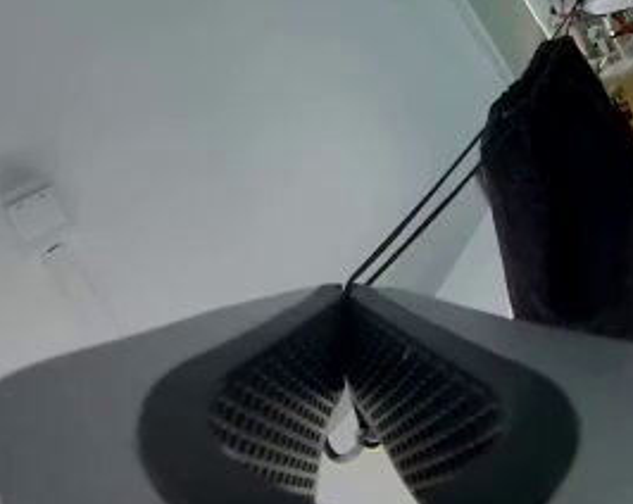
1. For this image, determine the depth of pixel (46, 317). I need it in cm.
Somewhere near 46.6 cm.
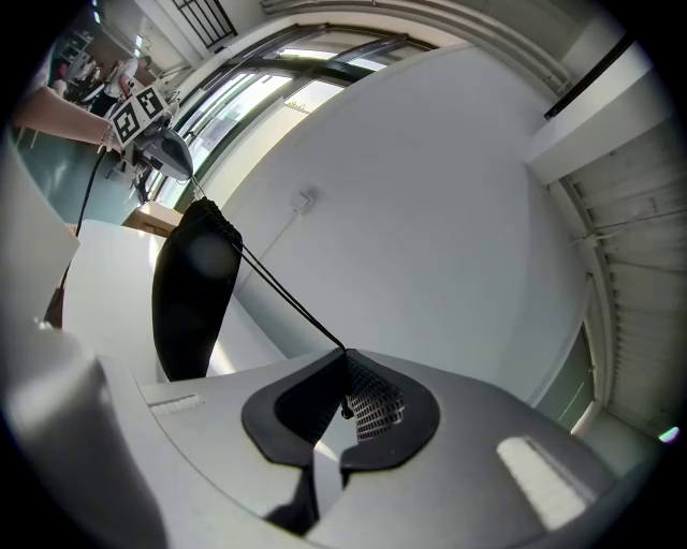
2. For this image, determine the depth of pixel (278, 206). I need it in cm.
Somewhere near 73.4 cm.
